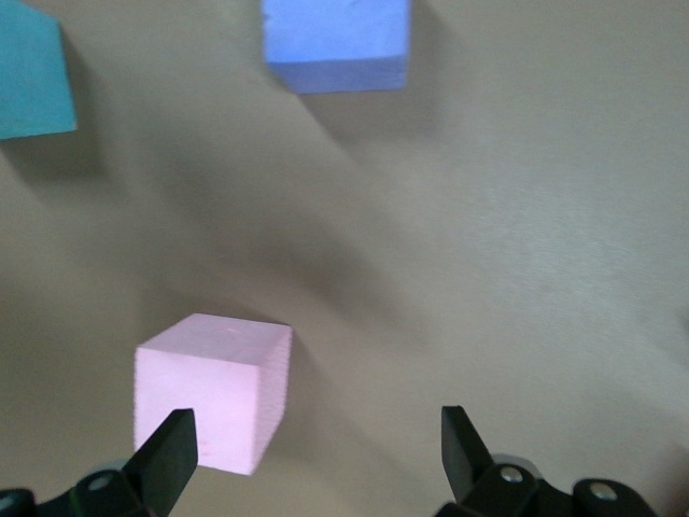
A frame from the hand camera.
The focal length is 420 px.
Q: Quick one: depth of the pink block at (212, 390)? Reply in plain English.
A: The camera is 0.202 m from the pink block at (212, 390).
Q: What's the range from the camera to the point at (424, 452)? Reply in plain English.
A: The depth is 0.258 m.
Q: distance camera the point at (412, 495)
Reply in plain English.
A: Depth: 0.264 m.
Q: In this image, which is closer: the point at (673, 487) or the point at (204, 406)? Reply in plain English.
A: It's the point at (204, 406).
